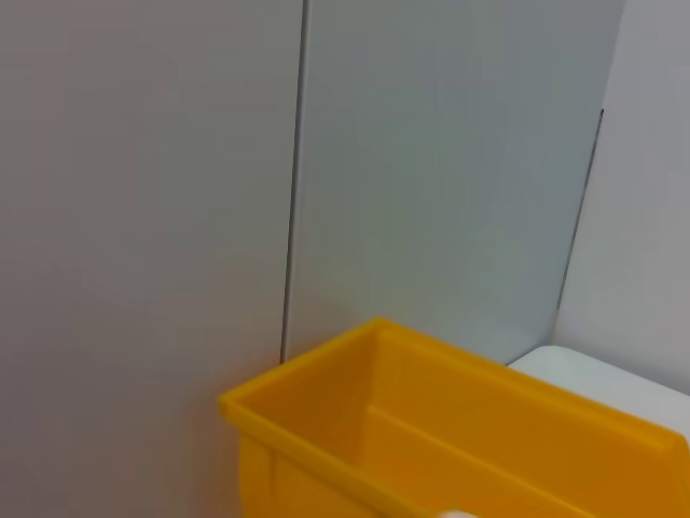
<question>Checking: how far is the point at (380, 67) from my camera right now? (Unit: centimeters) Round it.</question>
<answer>37 centimeters</answer>
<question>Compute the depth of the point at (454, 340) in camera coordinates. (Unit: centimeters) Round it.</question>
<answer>55 centimeters</answer>
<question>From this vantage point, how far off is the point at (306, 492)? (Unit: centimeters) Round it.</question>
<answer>31 centimeters</answer>
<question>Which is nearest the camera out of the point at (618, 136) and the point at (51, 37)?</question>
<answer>the point at (51, 37)</answer>
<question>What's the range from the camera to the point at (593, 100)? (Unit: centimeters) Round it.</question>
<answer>62 centimeters</answer>
